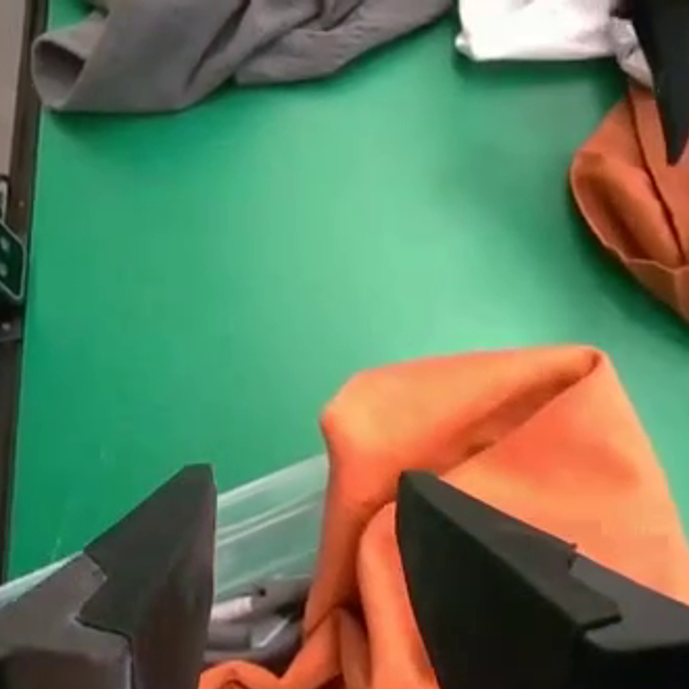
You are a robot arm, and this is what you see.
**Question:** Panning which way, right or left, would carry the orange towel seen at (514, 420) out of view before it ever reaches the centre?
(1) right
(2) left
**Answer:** (2)

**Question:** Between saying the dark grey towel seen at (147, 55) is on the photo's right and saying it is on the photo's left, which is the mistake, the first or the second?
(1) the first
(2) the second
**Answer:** (1)

